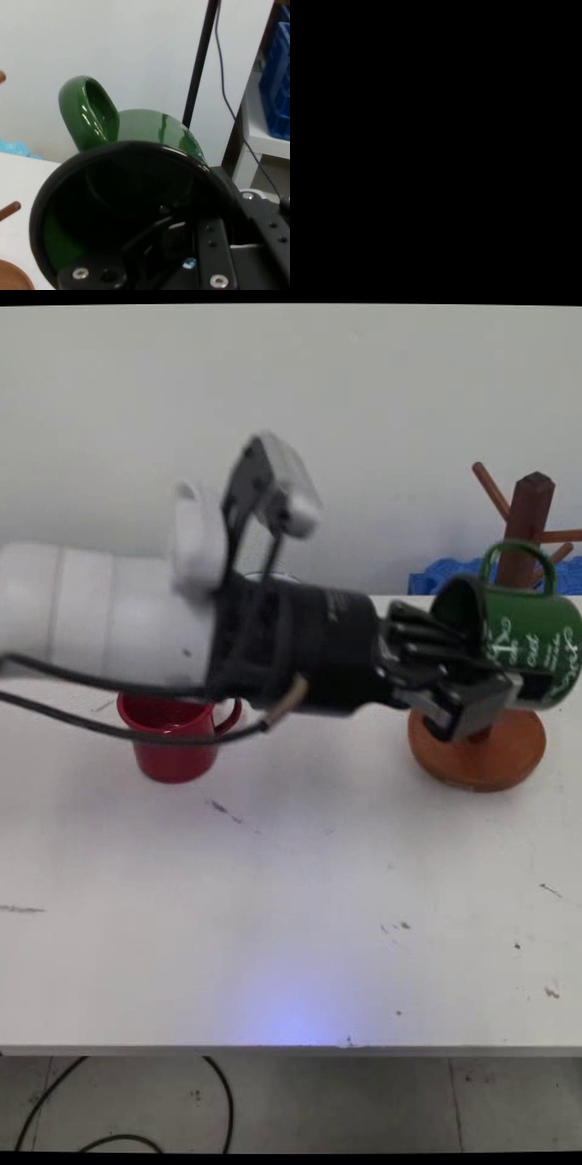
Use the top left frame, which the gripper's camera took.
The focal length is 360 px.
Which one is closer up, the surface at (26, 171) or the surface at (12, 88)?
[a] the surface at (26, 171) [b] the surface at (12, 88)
a
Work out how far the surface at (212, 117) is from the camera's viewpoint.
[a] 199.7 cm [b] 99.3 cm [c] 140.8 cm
b
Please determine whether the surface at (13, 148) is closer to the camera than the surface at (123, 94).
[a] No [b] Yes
b
